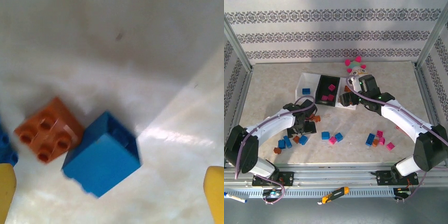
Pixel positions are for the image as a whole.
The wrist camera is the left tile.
Q1. How far forward must the end effector still travel before its fingertips draw level with the orange lego seen at (49, 136), in mm?
A1. 38 mm

Q2. How far is the blue lego seen at (101, 153) in front of your fingers, counting only the direction they point, in mm?
A2. 25 mm

Q3. side-to-side offset of the blue lego seen at (101, 153) from fingertips
[mm]
A3. Left 4 mm

